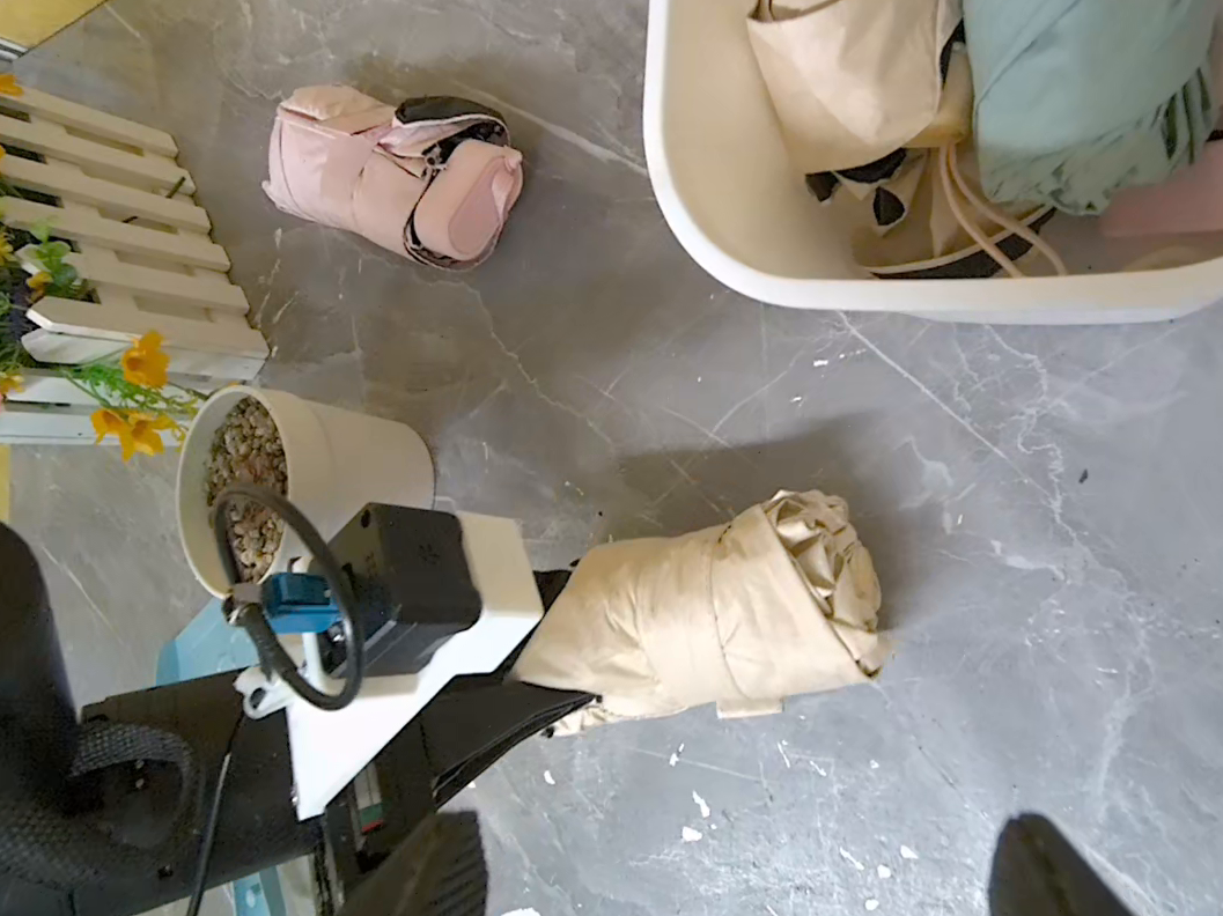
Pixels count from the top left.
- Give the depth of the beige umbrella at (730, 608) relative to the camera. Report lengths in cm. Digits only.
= 27.2
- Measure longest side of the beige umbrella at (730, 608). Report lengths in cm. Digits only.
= 13.6
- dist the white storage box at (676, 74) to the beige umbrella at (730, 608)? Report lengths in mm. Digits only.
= 162
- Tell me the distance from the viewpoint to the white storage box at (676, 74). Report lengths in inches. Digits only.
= 8.0
